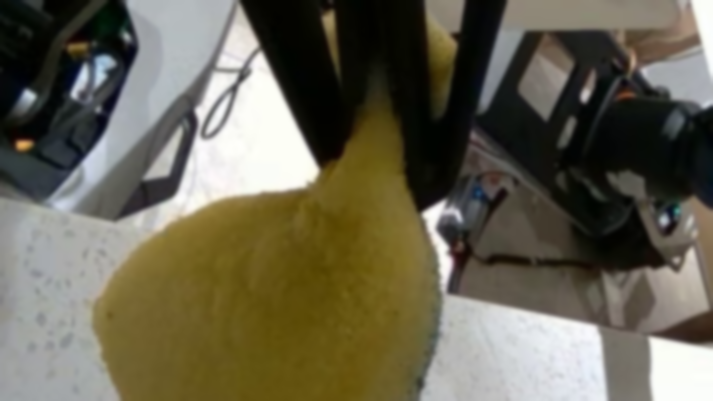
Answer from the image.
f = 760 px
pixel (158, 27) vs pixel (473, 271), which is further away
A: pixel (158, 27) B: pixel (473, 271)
B
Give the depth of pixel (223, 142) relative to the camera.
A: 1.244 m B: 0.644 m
A
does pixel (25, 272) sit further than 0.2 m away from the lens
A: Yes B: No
A
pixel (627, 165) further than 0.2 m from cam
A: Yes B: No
A
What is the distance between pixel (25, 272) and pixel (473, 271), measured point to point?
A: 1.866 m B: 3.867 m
A
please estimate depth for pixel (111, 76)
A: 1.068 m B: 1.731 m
A
